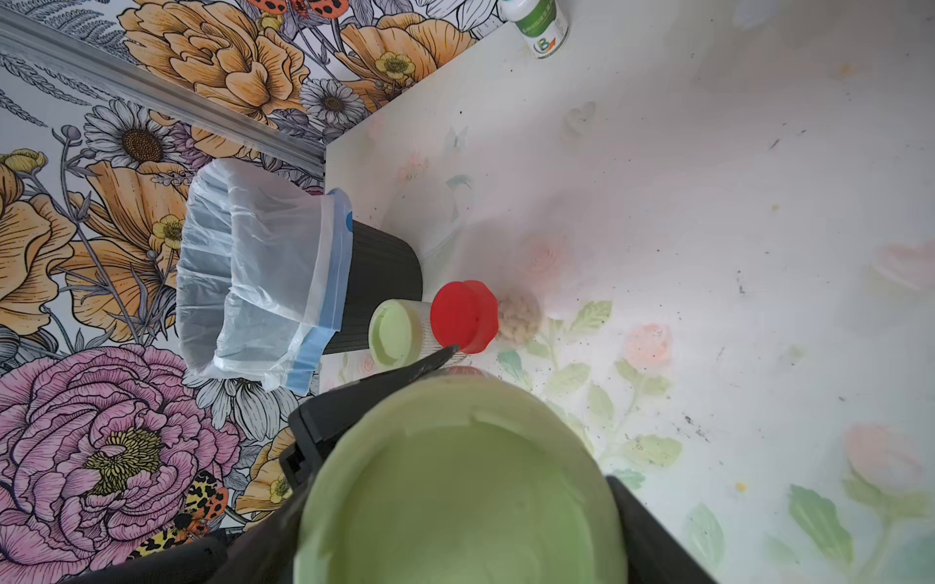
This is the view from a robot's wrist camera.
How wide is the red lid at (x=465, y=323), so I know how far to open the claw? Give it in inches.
3 inches
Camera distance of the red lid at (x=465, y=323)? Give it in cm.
32 centimetres
